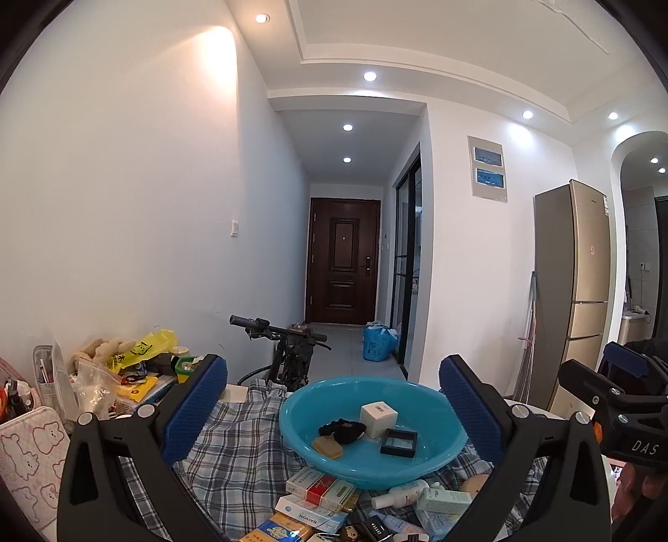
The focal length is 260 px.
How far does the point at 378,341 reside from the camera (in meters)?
2.823

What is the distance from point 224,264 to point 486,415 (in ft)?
4.792

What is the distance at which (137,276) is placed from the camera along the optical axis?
665 millimetres

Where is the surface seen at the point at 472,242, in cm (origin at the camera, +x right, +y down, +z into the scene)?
(97.8, -27.6, 161.3)

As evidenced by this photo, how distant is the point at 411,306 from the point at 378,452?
7.688 ft

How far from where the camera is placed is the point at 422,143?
1.769 metres

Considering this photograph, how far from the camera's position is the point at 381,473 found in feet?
0.846

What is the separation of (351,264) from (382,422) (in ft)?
12.960

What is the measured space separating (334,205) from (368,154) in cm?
152.9

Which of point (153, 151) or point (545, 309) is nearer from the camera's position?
point (153, 151)

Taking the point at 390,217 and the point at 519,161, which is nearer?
the point at 519,161

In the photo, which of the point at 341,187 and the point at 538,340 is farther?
the point at 341,187

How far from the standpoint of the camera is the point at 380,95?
155.9cm

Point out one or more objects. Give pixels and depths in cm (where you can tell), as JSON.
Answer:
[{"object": "tan bar", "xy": [328, 447], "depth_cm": 41.1}, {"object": "pink bear-print case", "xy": [29, 459]}, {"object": "blue plastic basin", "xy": [289, 421], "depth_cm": 38.5}, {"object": "black framed case", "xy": [399, 443], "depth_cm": 44.2}, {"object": "plaid cloth", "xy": [238, 450], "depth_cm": 38.7}, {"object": "white bottle", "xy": [401, 494], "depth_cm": 27.2}]

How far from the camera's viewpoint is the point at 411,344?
2.572 metres

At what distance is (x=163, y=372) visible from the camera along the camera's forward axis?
1.829ft

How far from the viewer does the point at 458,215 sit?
63.19 inches

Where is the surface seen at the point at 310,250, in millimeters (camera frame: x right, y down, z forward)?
(-396, -543, 4392)
